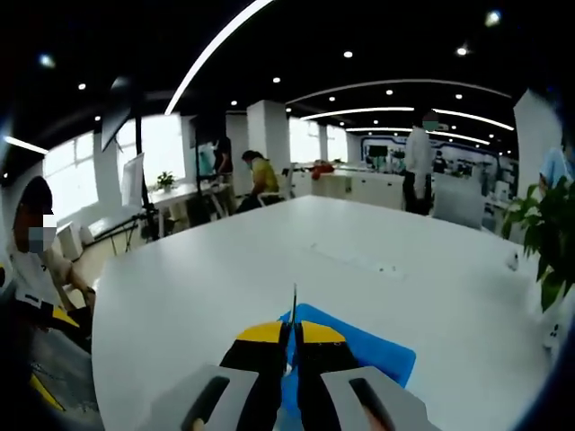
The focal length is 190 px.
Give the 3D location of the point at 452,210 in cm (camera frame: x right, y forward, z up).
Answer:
(117.0, 99.4, 13.1)

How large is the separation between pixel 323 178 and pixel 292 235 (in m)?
2.509

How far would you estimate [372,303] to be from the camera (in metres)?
0.294

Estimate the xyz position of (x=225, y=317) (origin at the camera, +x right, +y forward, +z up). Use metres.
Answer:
(-0.107, 0.280, -0.148)

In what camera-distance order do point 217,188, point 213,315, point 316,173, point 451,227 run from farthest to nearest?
point 316,173 > point 217,188 > point 451,227 > point 213,315

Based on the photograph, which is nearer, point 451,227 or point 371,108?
point 451,227

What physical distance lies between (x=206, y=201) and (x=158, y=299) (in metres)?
2.082

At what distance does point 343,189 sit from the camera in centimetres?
301.5

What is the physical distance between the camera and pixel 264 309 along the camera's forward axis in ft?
0.986

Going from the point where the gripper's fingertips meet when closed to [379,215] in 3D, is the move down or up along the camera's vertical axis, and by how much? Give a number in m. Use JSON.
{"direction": "up", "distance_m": 0.116}

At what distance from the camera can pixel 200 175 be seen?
159.0 centimetres

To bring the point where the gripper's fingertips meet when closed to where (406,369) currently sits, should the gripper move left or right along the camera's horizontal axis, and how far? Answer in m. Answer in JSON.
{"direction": "right", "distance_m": 0.116}

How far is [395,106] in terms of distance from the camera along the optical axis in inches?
121.61

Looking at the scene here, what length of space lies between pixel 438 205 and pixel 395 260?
3.534 feet

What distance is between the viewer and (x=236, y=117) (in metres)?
3.957

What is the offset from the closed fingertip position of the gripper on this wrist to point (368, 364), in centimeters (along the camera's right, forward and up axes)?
(9.4, 5.1, -10.6)

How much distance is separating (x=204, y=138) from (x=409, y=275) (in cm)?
177.2

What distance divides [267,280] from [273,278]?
0.014 metres

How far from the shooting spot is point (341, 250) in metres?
0.486

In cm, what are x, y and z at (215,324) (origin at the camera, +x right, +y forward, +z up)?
(-12.1, 26.4, -15.6)

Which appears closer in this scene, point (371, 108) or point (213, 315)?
point (213, 315)

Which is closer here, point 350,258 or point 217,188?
point 350,258

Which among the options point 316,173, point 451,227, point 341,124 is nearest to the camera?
point 451,227

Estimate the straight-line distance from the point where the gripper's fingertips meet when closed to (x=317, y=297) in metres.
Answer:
0.214

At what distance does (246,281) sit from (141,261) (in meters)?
0.379

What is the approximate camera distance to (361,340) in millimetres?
184

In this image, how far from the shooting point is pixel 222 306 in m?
0.305
